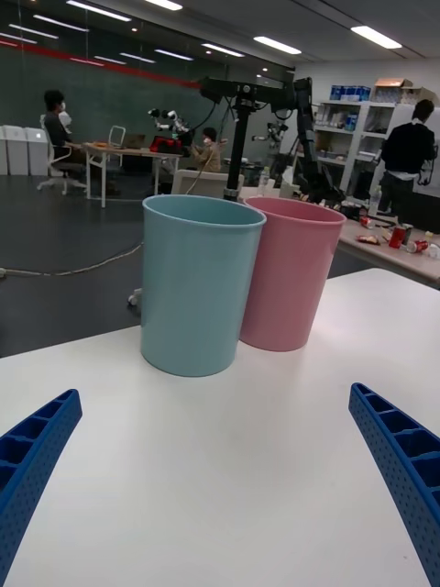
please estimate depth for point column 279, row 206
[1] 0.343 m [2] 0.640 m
[2]
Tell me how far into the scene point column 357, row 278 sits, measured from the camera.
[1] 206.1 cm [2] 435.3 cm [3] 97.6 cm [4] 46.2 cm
[3]
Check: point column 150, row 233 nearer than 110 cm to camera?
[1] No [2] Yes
[2]
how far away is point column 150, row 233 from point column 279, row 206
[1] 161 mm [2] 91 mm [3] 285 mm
[3]
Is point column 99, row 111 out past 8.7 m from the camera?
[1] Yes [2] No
[2]
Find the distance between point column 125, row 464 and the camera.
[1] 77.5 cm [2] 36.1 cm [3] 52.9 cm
[2]
